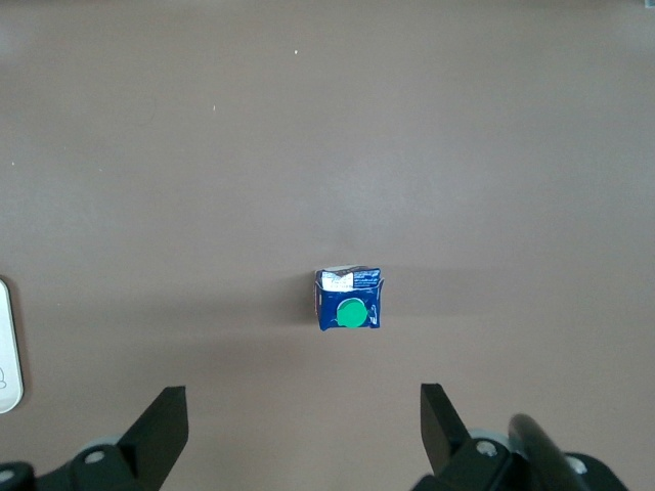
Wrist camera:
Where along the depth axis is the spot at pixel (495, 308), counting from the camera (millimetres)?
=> Close to 647 mm.
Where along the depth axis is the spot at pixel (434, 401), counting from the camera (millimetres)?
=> Close to 133 mm.
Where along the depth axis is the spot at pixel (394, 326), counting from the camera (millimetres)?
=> Close to 643 mm.
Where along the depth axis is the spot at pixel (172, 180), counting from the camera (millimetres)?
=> Close to 624 mm.
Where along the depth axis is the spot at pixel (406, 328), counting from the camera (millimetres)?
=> Close to 644 mm.
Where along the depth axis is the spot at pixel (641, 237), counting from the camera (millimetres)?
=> Close to 650 mm.
